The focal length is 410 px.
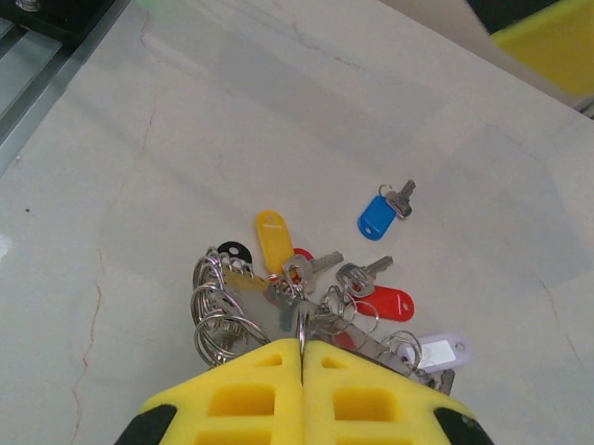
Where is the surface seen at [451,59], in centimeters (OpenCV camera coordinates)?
(21.4, -22.5, 55.8)

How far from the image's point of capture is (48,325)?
0.182 m

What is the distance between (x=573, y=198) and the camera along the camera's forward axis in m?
0.487

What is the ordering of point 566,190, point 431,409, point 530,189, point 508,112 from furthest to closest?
point 508,112
point 566,190
point 530,189
point 431,409

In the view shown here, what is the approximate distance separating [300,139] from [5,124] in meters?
0.194

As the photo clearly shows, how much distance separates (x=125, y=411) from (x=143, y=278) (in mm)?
63

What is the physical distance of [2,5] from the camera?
0.839 ft

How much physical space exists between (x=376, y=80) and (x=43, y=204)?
34.2 centimetres

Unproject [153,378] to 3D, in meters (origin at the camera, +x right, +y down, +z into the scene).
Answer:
(-0.066, 0.072, 0.189)

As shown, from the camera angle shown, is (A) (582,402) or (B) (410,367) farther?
(A) (582,402)

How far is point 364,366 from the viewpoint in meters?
0.079

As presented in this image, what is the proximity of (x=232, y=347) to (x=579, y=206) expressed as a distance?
0.479 metres

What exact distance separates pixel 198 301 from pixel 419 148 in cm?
28.0

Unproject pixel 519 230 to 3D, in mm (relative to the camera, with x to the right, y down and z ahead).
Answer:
(215, 8, 394)

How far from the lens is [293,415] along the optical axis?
0.206ft

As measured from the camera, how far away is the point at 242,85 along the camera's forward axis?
330 millimetres

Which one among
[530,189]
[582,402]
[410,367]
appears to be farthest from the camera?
[530,189]

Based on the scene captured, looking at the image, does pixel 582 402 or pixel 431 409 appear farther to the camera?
pixel 582 402

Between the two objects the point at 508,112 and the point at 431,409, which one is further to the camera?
the point at 508,112

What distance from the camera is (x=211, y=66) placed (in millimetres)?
327

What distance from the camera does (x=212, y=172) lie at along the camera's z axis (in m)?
0.268

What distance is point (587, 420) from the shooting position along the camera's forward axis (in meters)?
0.295

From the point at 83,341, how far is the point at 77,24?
0.705ft
